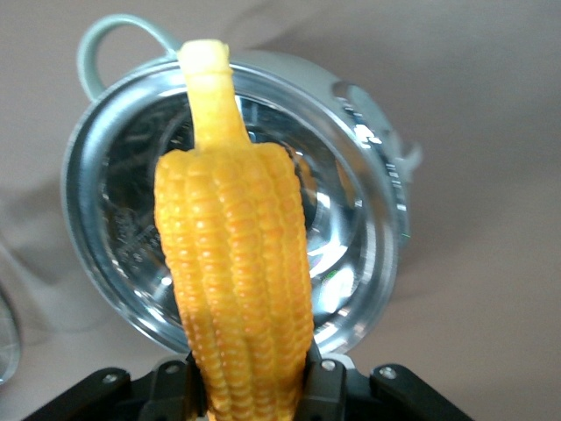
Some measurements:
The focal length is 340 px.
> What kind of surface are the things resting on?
They are on a plain, smooth, greyish-beige surface.
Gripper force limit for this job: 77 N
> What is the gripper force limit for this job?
77 N
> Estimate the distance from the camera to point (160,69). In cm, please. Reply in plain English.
Point (160,69) lies at roughly 19.2 centimetres from the camera.
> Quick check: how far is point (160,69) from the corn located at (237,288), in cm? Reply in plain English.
The segment joining point (160,69) and the corn located at (237,288) has a length of 14.7 centimetres.
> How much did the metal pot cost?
The photo can't show what the pot cost.
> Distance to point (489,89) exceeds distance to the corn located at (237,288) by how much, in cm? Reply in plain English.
Relative to the corn located at (237,288), point (489,89) is further back by 16.5 centimetres.
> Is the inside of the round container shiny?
Yes, it is shiny.
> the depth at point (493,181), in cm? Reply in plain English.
The distance from the camera to point (493,181) comes out to 29.7 centimetres.
